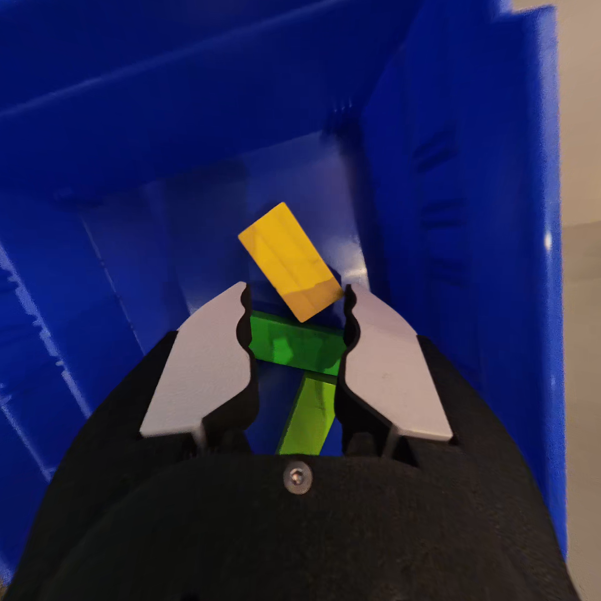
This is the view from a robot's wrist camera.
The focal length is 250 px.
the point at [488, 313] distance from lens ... 9.0 centimetres
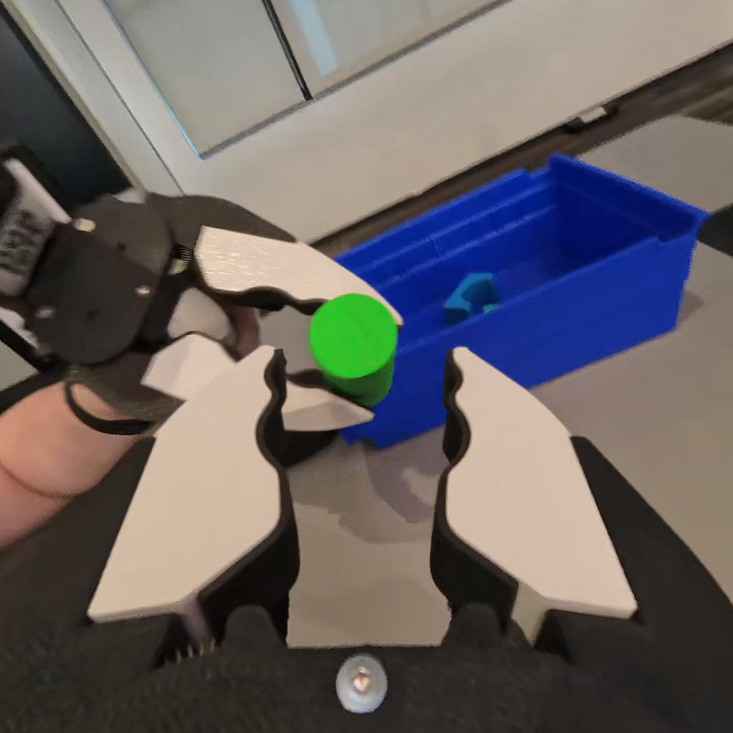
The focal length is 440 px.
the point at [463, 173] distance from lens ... 286.8 centimetres
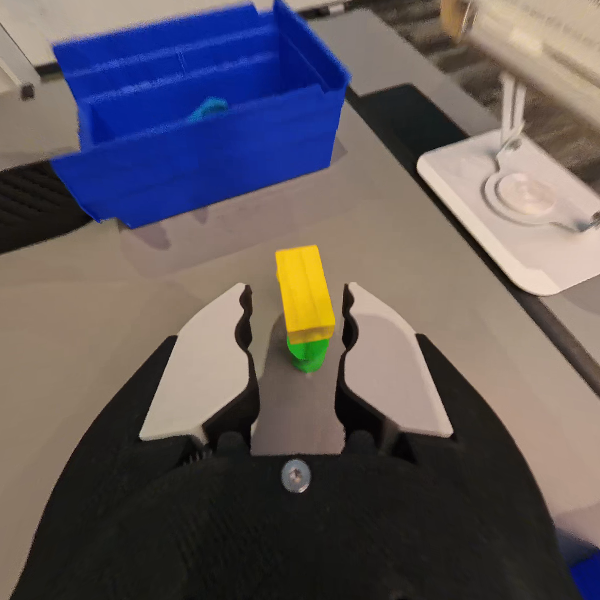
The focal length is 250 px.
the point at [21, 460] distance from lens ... 20.8 centimetres
